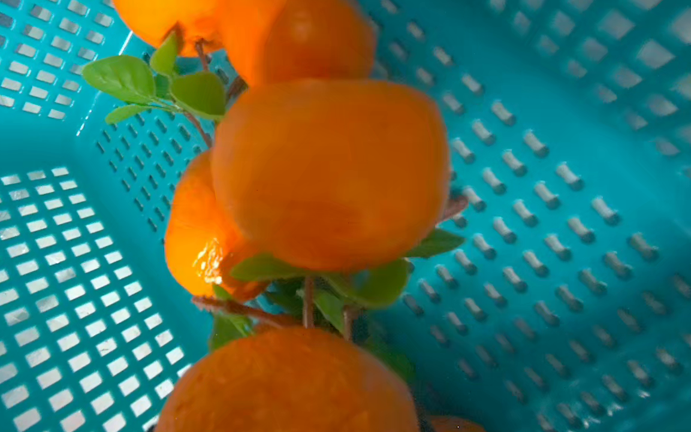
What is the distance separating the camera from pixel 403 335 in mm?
185

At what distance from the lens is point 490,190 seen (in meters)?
0.167

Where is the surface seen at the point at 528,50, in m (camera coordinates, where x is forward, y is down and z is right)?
(0.152, -0.054, 0.062)

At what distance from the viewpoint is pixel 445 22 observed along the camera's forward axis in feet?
0.533

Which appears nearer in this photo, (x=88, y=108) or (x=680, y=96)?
(x=680, y=96)

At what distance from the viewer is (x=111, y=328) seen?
187mm

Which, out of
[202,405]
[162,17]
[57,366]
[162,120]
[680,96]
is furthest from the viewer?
[162,120]

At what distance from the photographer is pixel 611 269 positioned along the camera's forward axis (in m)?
0.159

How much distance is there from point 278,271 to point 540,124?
0.108 meters

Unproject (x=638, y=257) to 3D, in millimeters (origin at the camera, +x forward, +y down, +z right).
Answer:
(156, 13, 96)

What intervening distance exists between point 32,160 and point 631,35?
269mm

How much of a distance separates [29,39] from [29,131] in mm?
54

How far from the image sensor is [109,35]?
0.199m

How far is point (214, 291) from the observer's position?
0.450ft

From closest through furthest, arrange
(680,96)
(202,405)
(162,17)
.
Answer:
(202,405) < (680,96) < (162,17)

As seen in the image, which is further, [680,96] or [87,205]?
[87,205]

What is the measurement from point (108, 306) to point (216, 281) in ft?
0.323

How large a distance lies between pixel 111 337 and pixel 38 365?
33 mm

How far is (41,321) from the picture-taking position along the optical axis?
0.549 feet

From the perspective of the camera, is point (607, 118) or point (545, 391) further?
point (545, 391)

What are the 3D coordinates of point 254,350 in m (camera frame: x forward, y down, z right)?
(0.080, 0.025, -0.019)

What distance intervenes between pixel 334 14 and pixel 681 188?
0.119 metres

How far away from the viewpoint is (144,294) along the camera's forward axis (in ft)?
0.683
